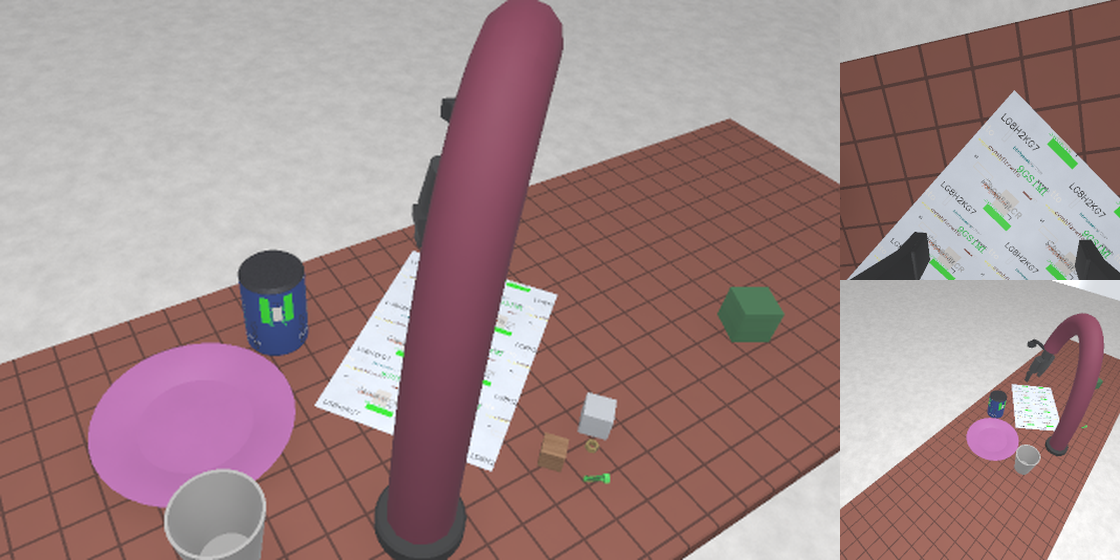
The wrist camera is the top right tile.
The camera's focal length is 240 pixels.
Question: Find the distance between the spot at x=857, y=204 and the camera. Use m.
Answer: 0.268 metres

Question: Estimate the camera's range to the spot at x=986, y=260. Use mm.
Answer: 231 millimetres

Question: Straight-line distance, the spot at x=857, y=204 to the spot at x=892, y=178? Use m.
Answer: 0.051 metres

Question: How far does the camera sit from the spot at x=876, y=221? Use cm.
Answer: 26.3 centimetres

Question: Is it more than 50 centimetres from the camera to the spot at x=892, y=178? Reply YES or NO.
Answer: NO

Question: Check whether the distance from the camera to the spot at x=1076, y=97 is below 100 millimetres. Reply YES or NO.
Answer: NO

